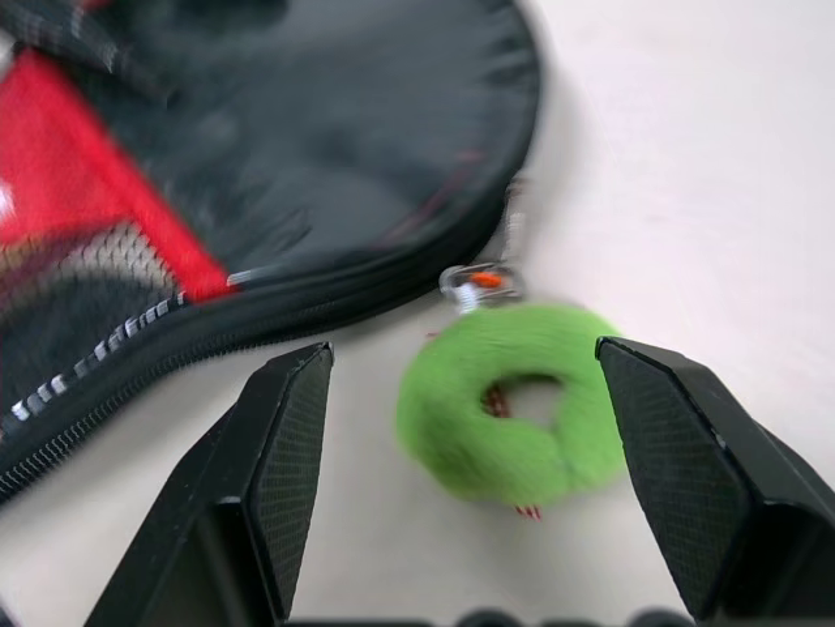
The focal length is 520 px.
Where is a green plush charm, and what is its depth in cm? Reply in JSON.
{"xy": [514, 463], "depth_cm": 12.9}
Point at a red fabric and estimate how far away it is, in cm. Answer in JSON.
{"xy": [68, 182], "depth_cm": 15.7}
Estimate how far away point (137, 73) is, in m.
0.179
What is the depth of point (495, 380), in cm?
14.3
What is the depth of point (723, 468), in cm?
6.3
